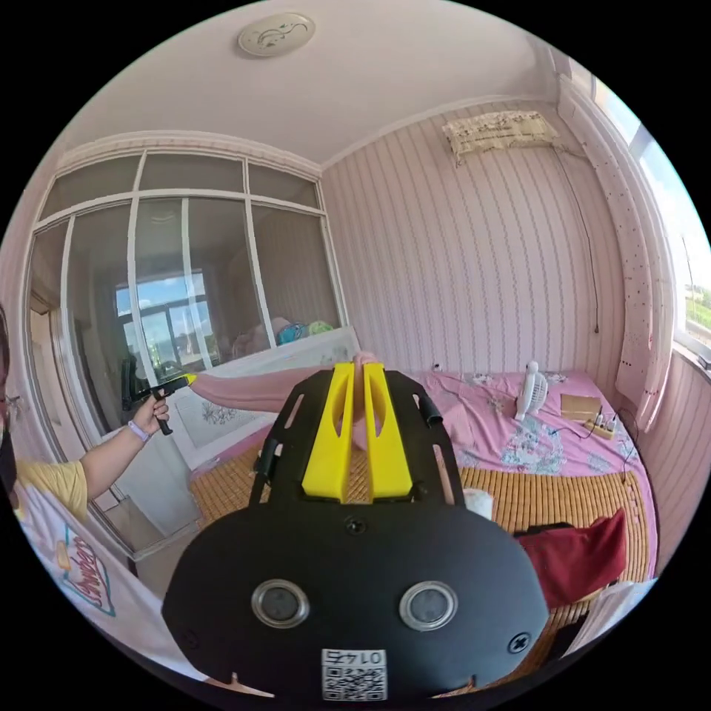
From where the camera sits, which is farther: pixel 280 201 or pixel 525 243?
pixel 280 201

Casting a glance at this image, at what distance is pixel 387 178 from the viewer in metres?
1.479

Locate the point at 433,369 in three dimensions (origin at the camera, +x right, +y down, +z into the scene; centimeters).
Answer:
(70.2, 6.6, 182.7)

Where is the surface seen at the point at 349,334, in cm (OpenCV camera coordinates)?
(-8.1, -28.2, 211.0)

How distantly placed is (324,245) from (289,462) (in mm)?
2381

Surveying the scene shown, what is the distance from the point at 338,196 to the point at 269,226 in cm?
83.2

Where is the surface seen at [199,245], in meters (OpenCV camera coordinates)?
(-1.200, -0.885, 1.163)

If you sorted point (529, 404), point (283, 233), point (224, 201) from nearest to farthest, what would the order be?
point (529, 404) < point (224, 201) < point (283, 233)

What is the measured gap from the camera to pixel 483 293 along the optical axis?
1.384 m

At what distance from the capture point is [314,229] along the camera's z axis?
1.944 meters

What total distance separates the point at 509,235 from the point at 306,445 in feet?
5.938

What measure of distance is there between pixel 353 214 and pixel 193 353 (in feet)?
6.294

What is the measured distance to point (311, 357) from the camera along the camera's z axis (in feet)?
5.677

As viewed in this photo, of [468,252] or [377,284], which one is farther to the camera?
[377,284]

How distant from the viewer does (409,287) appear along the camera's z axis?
1740 mm

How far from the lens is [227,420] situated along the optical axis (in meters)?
1.201

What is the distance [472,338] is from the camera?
154.6 centimetres

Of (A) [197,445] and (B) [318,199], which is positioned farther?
(B) [318,199]

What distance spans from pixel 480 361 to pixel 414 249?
109.9 cm

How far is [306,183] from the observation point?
179.1cm

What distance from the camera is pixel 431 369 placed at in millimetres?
1838

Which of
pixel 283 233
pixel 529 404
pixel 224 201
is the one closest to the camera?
pixel 529 404

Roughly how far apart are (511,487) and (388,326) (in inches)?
65.41
